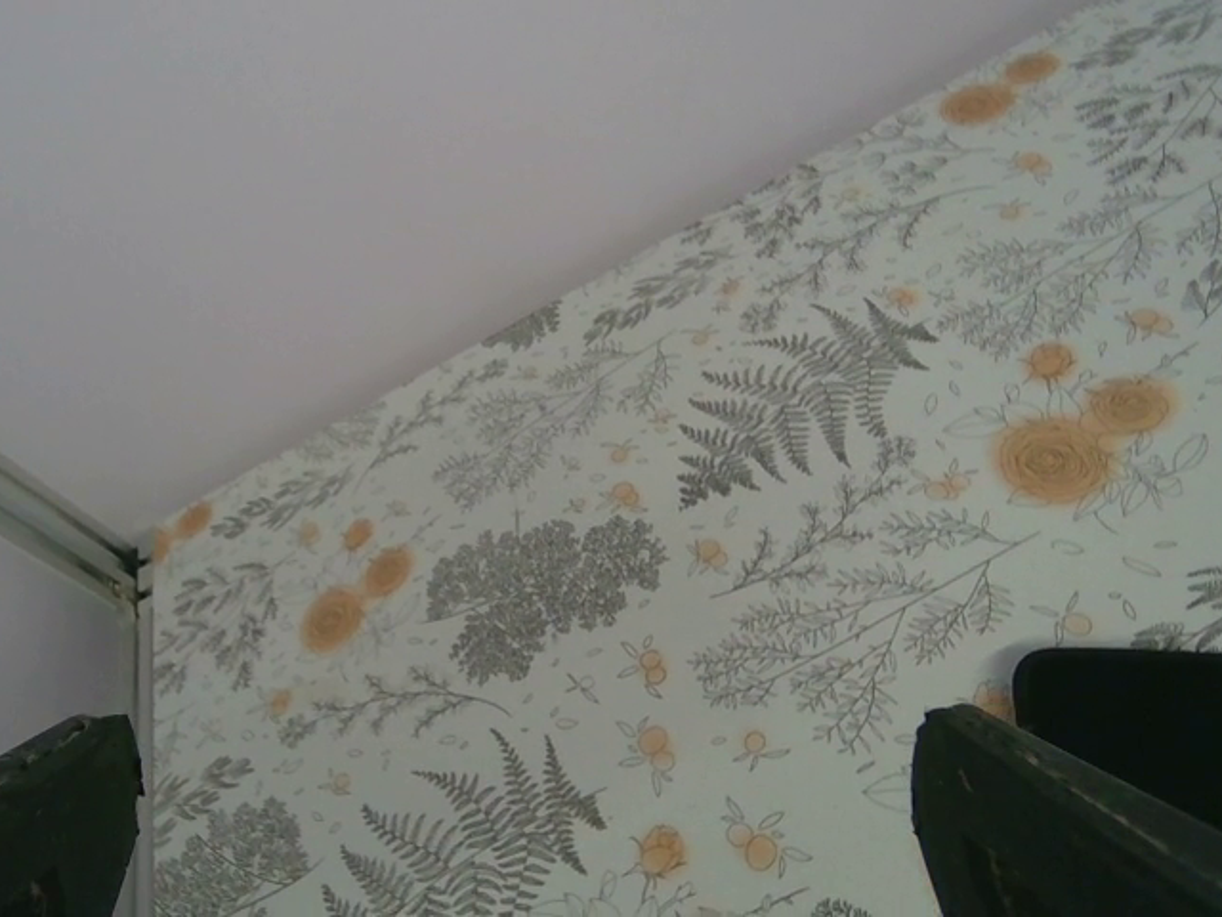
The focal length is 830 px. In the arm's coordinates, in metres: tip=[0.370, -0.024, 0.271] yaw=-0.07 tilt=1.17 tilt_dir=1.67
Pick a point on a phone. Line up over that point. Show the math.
Phone: pixel (1167, 717)
Going straight down, the gripper lands: below the picture
Error right in the picture ≈ 0.137 m
Error up in the picture ≈ 0.077 m
Picture right, in the arm's axes = (cos(yaw), sin(yaw)) = (cos(-0.07), sin(-0.07)) = (0.998, -0.070)
Picture up, in the arm's axes = (-sin(yaw), cos(yaw)) = (0.070, 0.998)
Move = error right × picture right + error up × picture up = 0.137 × (0.998, -0.070) + 0.077 × (0.070, 0.998) = (0.142, 0.067) m
New position = tip + move = (0.370, -0.024) + (0.142, 0.067) = (0.512, 0.043) m
Distance to move = √(0.142² + 0.067²) = 0.157 m
Lined up already (within 0.02 m)? 0.157 ≥ 0.02, so no
